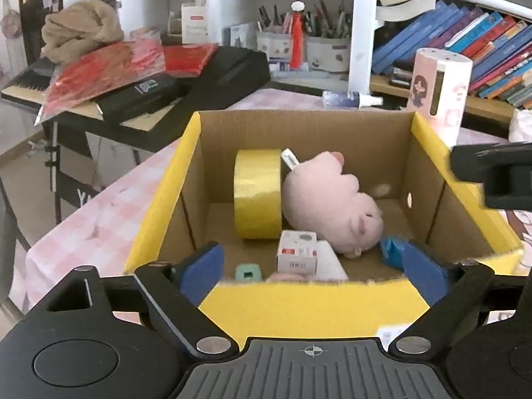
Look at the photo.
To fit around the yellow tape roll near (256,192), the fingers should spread 4.2 centimeters.
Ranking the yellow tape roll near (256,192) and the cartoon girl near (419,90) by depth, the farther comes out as the cartoon girl.
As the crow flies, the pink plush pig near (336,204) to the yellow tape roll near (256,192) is 7.3 centimeters.
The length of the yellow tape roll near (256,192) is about 8.4 centimeters.
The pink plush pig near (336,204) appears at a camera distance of 31.0 centimeters.
